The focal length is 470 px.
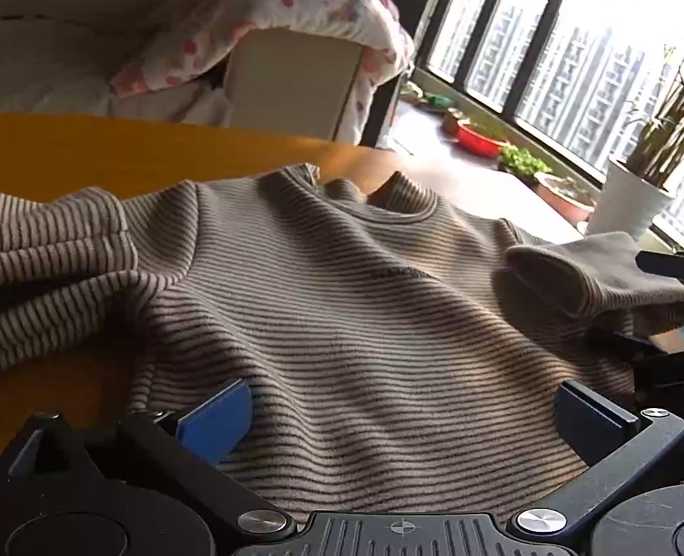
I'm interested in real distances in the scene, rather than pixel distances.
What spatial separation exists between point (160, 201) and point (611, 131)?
2.605m

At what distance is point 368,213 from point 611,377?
182 mm

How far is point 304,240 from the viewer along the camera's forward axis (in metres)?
0.269

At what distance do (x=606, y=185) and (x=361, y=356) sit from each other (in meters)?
1.947

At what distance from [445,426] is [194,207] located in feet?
0.561

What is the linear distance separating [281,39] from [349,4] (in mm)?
130

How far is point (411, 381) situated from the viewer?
0.668 ft

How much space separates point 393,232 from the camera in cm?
29.3

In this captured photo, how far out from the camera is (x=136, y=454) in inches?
3.23

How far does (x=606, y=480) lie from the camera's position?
67 mm

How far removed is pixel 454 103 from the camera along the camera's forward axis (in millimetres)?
3258

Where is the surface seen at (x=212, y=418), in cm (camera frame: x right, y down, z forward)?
(-3.4, 3.6, 11.5)

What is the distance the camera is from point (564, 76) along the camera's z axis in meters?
2.455

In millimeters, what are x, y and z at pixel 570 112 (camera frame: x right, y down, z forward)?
(1333, -989, 2451)

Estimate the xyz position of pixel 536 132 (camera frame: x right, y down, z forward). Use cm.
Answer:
(119.3, -90.7, 267.9)

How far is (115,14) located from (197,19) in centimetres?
66.4

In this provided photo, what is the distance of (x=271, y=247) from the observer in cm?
25.3

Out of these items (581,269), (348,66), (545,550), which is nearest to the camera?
(545,550)

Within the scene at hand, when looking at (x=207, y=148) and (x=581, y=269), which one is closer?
(x=581, y=269)

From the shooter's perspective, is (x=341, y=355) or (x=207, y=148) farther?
(x=207, y=148)

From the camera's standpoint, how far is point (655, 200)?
5.179 feet

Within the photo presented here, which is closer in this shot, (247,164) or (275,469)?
(275,469)

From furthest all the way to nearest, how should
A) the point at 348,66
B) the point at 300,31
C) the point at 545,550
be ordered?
the point at 348,66
the point at 300,31
the point at 545,550
